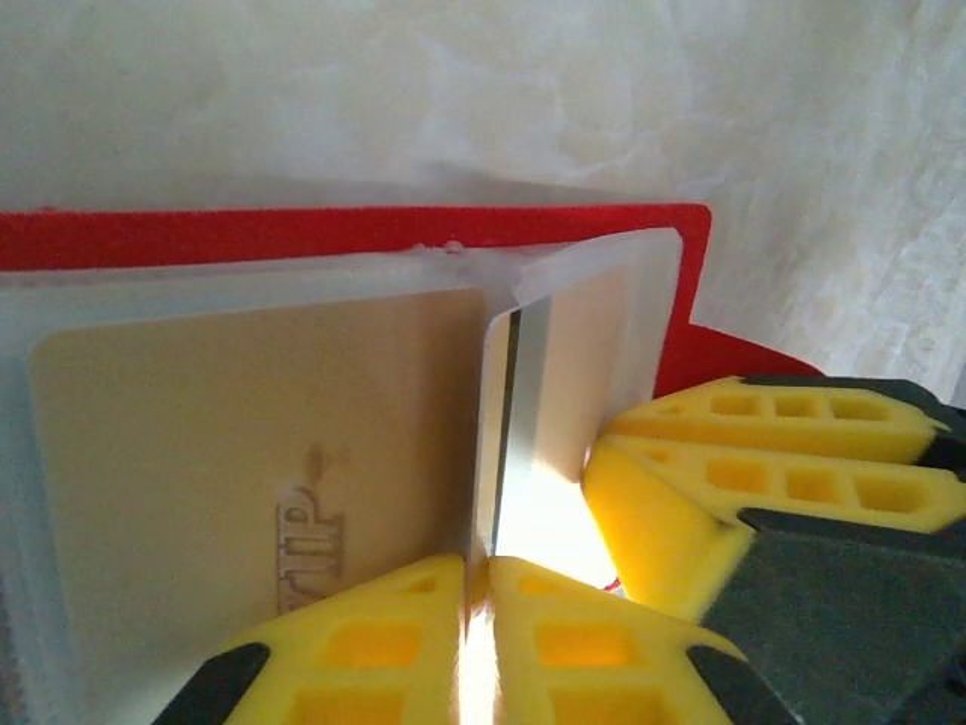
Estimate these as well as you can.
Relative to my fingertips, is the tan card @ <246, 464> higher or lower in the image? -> Higher.
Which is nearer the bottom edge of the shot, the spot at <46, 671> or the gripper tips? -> The spot at <46, 671>.
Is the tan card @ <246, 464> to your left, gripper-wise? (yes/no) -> Yes.
